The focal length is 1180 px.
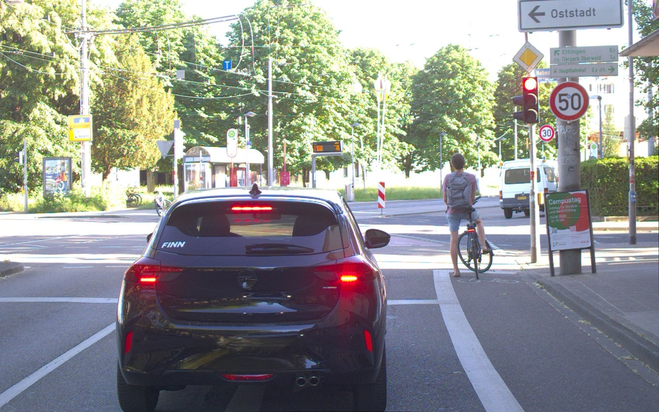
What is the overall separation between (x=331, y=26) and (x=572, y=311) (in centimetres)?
6367

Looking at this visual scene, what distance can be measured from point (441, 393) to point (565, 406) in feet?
3.09

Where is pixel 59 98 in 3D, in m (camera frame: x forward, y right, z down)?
(60.09, -13.70, -5.28)

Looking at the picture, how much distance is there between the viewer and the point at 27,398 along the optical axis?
8152 millimetres

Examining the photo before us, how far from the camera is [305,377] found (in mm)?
7004

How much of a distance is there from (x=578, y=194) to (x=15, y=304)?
27.4 m

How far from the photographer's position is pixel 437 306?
14.0 m

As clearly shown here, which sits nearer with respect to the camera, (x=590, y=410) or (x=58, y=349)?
(x=590, y=410)

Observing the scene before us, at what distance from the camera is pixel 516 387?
28.2ft

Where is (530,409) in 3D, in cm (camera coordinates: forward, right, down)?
(783, 135, 137)

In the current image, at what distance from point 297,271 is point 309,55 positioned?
68.5 metres

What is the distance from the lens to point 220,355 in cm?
691

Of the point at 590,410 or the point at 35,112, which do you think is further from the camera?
the point at 35,112

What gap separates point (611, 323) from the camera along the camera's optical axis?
11.5 m

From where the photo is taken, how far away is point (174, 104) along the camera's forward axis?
63.6m

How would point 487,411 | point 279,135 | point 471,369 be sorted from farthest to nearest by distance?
point 279,135
point 471,369
point 487,411

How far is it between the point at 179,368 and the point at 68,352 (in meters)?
3.47

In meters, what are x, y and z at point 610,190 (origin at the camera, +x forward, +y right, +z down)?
(36.80, 8.86, -0.35)

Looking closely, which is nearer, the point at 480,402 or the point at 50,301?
the point at 480,402

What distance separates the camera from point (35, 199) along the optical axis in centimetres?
5869

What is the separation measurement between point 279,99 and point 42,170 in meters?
19.5

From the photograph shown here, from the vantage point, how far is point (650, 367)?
9.51 m

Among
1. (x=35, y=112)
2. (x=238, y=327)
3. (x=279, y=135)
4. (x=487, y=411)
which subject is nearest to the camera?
(x=238, y=327)
